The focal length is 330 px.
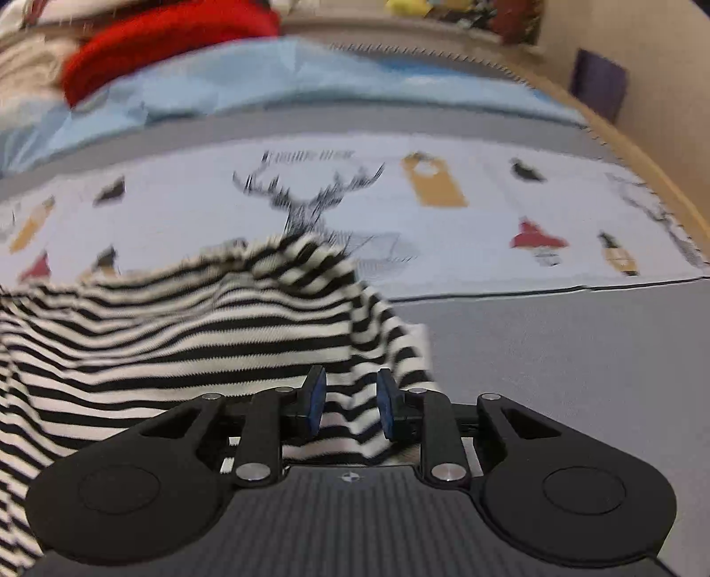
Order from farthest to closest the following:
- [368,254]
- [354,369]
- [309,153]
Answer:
[309,153] > [368,254] > [354,369]

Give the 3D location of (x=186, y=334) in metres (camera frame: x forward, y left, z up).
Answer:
(0.181, 0.099, -0.021)

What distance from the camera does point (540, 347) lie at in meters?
0.240

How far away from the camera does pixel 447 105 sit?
1.896ft

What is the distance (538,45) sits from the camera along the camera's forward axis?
86.7 cm

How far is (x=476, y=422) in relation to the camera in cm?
8.3

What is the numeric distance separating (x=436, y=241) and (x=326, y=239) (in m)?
0.105

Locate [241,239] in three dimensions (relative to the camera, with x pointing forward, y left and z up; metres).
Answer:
(0.309, 0.107, 0.058)

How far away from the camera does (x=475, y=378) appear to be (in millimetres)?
223

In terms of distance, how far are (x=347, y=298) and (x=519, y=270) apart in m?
0.191

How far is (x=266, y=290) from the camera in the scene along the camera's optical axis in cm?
20.1

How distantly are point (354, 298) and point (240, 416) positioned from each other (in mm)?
127

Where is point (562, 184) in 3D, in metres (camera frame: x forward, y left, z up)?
(0.415, -0.323, 0.175)

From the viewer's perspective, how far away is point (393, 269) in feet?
0.946

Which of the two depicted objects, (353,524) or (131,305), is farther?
(131,305)

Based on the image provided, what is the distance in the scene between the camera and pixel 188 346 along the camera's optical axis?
176mm

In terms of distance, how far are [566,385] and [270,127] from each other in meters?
0.528

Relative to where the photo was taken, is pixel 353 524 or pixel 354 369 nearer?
pixel 353 524

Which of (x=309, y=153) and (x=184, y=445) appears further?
(x=309, y=153)

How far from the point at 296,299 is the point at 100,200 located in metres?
0.392

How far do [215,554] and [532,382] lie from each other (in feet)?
0.801

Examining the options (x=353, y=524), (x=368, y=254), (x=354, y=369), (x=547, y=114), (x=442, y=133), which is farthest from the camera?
(x=547, y=114)

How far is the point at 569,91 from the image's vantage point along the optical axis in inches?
32.53
